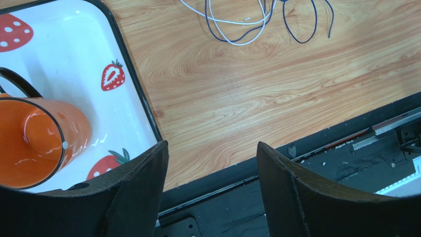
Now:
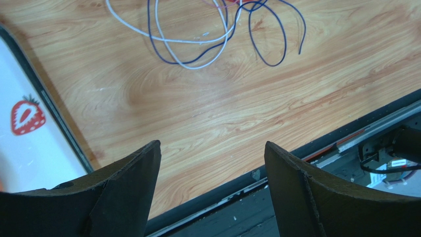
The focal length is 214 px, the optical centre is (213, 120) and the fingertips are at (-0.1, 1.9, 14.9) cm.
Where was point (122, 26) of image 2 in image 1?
[184, 11]
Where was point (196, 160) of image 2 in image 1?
[238, 127]
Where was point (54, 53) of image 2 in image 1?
[135, 30]
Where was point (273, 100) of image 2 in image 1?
[306, 78]
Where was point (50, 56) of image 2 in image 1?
[132, 32]
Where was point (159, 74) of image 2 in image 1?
[210, 50]
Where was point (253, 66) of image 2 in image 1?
[287, 46]
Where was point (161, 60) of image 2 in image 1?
[213, 37]
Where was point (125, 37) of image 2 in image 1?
[186, 19]
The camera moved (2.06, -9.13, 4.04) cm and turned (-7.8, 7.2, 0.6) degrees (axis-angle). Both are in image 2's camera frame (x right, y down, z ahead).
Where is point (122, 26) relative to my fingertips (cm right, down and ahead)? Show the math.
In image 1: (184, 11)
Lens distortion: small
Corrected for the turn = (184, 11) rotated by (7.8, -7.2, -0.6) degrees = (151, -32)
Shift in y = -32 - 26 = -58 px
Pixels from centre = -32 - 120 = -152 px
Depth = (focal length * move down - pixels from centre * move ahead) / shift = (214 * (-9.13) - (-152) * 4.04) / (-58) = (-1953.82 - (-614.08)) / (-58) = -1339.74 / (-58) = 23.1 cm
Right of the camera ≈ -10.0 cm
Down from the camera ≈ -10.3 cm
From the fingertips = (right, down, depth) - fingertips = (-10.0, -10.3, 23.1) - (-0.1, 1.9, 14.9) = (-9.9, -12.2, 8.2) cm
Between the fingers? no
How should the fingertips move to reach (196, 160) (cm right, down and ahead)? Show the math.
In image 1: (238, 127)
Lens distortion: small
Corrected for the turn = (238, 127) rotated by (7.8, -7.2, -0.6) degrees = (211, 98)
Shift in y = 98 - 160 = -62 px
Pixels from centre = 98 - 120 = -22 px
Depth = (focal length * move down - pixels from centre * move ahead) / shift = (214 * (-9.13) - (-22) * 4.04) / (-62) = (-1953.82 - (-88.88)) / (-62) = -1864.94 / (-62) = 30.1 cm
Right of the camera = (x - centre x) * depth / focal length = (196 - 213) * 30.1 / 214 = -2.4 cm
Down from the camera = (y - centre y) * depth / focal length = (160 - 120) * 30.1 / 214 = 5.6 cm
From the fingertips = (right, down, depth) - fingertips = (-2.4, 5.6, 30.1) - (-0.1, 1.9, 14.9) = (-2.3, 3.7, 15.2) cm
Between the fingers? no
